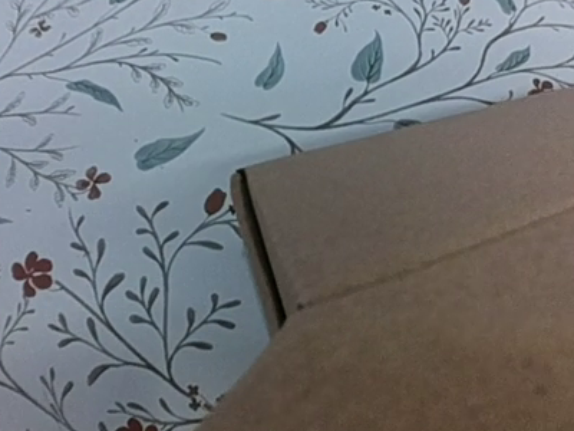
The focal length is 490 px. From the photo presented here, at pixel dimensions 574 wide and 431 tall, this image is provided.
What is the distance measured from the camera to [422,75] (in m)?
0.214

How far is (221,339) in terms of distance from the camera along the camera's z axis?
175 millimetres

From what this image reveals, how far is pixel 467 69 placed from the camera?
215 millimetres

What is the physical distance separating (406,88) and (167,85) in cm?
10.9

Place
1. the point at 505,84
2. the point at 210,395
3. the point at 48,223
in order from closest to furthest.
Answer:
the point at 210,395, the point at 48,223, the point at 505,84

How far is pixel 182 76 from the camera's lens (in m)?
0.215

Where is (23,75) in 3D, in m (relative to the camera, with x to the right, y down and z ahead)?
(-0.135, -0.067, 0.217)

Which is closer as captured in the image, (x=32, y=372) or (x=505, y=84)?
(x=32, y=372)

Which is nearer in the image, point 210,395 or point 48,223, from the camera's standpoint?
point 210,395

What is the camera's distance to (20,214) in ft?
0.629

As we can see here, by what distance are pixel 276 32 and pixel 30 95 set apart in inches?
4.93

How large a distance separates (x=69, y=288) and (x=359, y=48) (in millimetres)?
167

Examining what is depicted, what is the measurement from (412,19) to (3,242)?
21.9 cm

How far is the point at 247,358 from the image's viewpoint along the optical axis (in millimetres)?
172

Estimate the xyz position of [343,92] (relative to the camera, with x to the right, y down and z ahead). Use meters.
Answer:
(0.025, -0.054, 0.211)

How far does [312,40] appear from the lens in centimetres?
22.1

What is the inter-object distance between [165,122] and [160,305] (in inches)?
3.10

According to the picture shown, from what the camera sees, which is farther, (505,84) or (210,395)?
(505,84)

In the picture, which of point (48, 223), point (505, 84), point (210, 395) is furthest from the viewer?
point (505, 84)

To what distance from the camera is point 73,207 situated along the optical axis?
193 millimetres

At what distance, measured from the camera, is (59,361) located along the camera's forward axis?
0.171 m

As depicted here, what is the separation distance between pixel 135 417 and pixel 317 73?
16.2cm

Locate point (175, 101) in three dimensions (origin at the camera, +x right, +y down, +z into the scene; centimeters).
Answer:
(-5.0, -5.0, 21.0)
